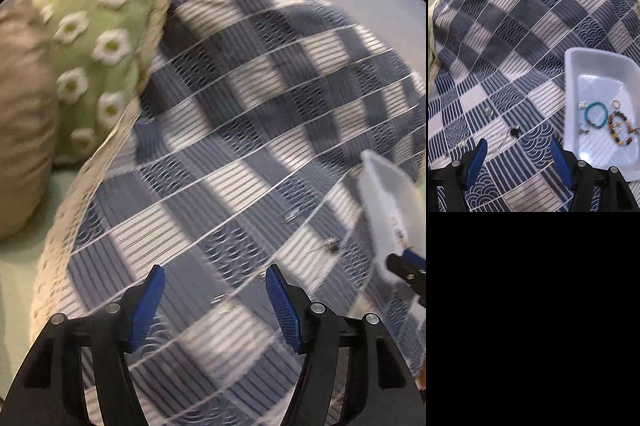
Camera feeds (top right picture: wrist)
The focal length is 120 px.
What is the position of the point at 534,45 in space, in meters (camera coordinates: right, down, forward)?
(0.004, -0.160, 0.291)

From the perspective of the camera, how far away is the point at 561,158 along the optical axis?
0.09 meters

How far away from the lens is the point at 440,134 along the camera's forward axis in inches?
9.23

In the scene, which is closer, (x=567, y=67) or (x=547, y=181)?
(x=547, y=181)

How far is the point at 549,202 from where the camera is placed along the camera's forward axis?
147mm

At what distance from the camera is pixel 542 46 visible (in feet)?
0.95

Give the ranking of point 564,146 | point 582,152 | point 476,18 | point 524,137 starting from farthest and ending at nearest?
point 476,18
point 524,137
point 582,152
point 564,146

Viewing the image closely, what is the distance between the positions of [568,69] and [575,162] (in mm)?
180

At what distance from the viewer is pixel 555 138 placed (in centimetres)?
21.3

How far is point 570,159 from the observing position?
0.270 ft

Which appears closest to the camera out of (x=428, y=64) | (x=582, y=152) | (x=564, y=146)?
(x=564, y=146)

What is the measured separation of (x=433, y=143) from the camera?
0.726ft

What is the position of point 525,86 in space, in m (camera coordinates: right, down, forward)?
(-0.020, -0.049, 0.297)

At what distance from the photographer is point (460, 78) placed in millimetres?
356

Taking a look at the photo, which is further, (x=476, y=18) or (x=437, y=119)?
(x=437, y=119)

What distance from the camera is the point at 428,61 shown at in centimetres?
26.6

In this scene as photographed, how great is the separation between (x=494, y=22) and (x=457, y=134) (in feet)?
0.99

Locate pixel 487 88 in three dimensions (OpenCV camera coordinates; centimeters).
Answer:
(-12.8, -5.0, 31.2)

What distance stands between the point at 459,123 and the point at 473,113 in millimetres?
45

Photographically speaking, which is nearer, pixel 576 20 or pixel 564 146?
pixel 564 146

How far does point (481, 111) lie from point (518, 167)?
0.16m

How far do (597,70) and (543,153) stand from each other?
24.9cm

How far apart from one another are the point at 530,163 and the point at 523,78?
0.699 ft
